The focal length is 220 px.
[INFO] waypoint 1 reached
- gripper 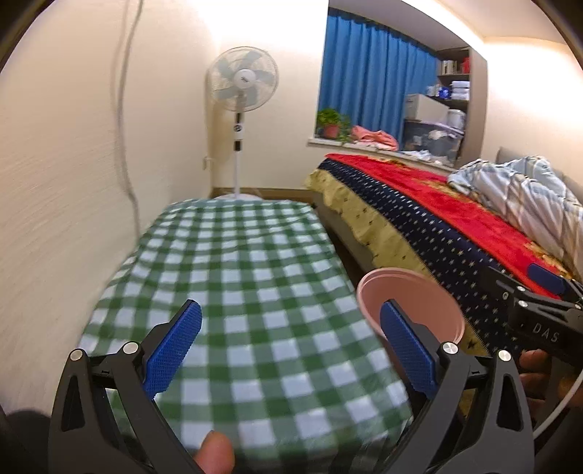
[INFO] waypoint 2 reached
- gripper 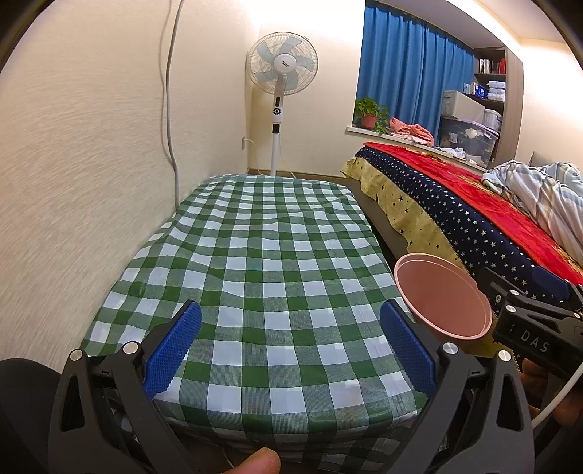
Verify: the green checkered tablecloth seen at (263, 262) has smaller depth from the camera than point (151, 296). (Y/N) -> N
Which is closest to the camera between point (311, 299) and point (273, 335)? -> point (273, 335)
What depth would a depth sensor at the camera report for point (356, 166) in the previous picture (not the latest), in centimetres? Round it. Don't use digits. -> ninety-two centimetres
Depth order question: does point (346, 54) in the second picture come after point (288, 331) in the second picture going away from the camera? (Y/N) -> Y
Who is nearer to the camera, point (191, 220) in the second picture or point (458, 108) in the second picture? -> point (191, 220) in the second picture
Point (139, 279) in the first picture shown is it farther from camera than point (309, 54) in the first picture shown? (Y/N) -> N
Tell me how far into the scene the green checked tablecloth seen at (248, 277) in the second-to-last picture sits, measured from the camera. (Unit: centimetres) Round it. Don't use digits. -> forty-one centimetres
